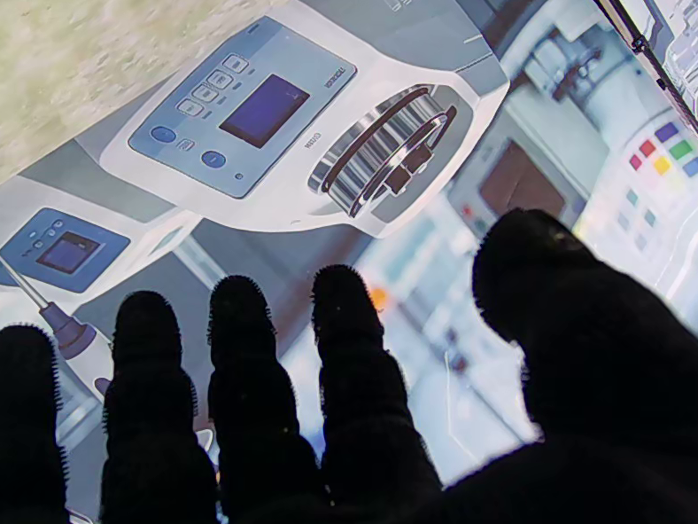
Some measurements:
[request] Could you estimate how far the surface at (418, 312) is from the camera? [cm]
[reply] It's about 72.9 centimetres away.
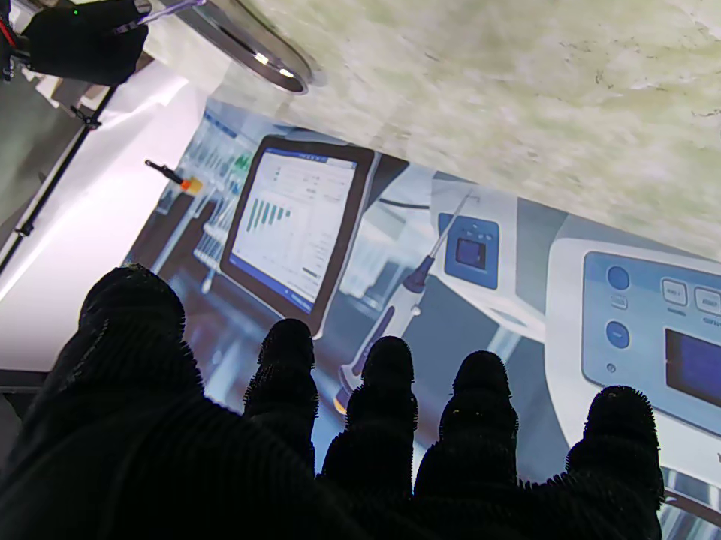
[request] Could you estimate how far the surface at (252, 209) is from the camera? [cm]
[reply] It's about 93.5 centimetres away.
